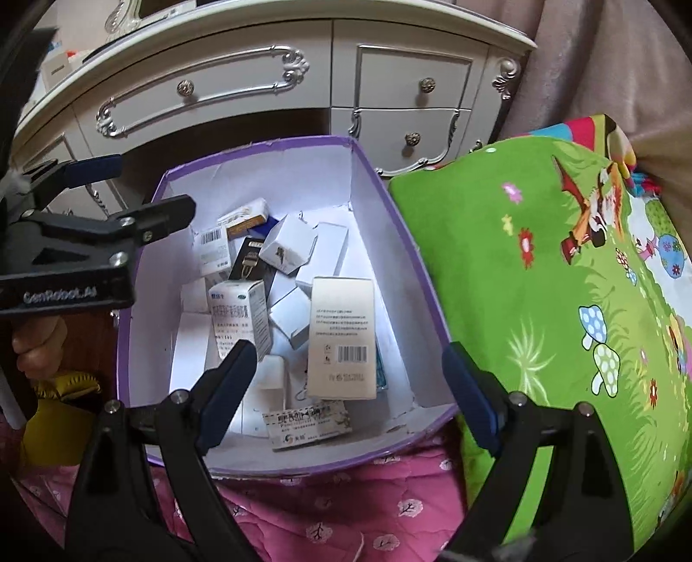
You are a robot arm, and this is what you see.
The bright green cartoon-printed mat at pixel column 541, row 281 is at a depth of 191 mm.
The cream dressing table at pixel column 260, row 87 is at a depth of 314 mm.
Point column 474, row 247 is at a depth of 186 mm.
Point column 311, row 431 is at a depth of 203 mm.
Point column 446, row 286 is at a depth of 186 mm.
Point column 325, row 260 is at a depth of 287 mm.
